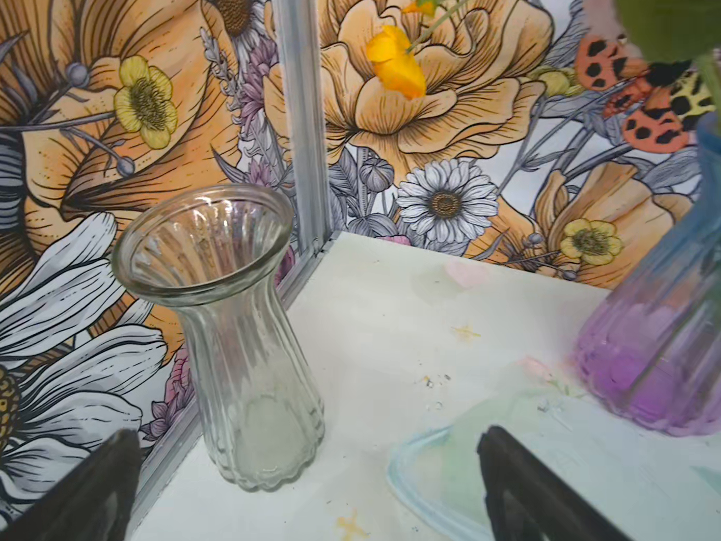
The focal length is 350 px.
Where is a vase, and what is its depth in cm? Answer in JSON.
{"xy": [196, 256], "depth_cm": 22.9}
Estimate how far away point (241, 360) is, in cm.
22.0
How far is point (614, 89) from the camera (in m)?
0.34
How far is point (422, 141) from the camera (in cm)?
44.7
